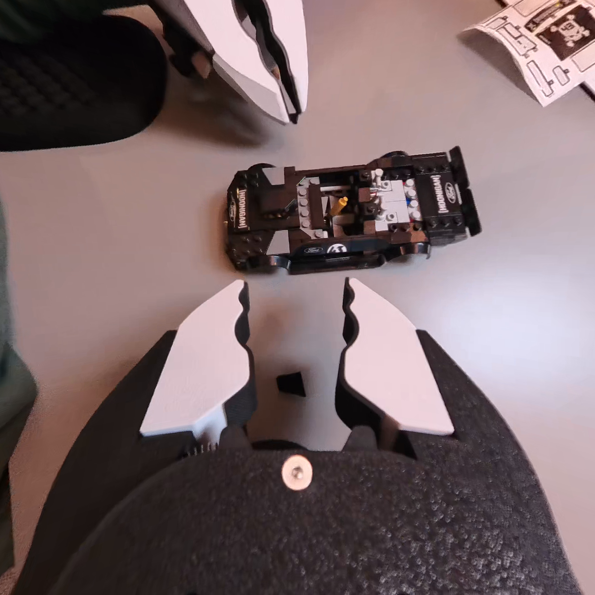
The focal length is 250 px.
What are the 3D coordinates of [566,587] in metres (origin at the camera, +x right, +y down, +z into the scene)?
(0.043, 0.046, 0.040)

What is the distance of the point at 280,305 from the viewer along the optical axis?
0.181m

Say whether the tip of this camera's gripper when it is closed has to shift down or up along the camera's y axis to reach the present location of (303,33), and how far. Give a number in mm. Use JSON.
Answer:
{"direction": "up", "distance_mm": 159}

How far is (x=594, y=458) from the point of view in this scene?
15.1 cm

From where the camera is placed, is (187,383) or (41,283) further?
(41,283)

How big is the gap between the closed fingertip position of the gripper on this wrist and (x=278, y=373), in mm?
67

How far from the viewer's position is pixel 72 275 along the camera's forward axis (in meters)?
0.192

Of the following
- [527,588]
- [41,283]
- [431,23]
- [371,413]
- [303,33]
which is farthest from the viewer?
[431,23]

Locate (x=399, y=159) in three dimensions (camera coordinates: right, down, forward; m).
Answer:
(0.070, -0.095, 0.171)

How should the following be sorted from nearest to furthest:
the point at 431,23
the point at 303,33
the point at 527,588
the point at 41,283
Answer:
1. the point at 527,588
2. the point at 303,33
3. the point at 41,283
4. the point at 431,23

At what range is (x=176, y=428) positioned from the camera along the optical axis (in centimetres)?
6.1

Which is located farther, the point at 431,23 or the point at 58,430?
the point at 431,23

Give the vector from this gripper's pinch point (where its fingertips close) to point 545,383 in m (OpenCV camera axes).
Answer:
(0.161, 0.064, 0.018)

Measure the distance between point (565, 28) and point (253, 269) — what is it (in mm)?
327

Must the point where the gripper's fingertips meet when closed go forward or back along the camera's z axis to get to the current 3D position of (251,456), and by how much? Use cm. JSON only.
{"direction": "back", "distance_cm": 9.2}

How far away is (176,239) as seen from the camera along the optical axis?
0.642 feet

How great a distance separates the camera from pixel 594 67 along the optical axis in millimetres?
206

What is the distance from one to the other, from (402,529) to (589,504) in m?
0.202

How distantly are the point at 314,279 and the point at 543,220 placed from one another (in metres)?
0.177

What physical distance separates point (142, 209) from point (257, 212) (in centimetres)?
10.4

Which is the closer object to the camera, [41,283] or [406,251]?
[406,251]

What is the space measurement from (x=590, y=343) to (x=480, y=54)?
10.13 inches

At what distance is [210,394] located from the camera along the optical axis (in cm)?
6.9

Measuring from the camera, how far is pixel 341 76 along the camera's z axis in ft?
0.738

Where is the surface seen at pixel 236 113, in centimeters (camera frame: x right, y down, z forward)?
(-5.3, -16.2, 22.0)

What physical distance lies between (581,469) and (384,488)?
0.648 ft

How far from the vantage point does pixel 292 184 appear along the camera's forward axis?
0.170 metres
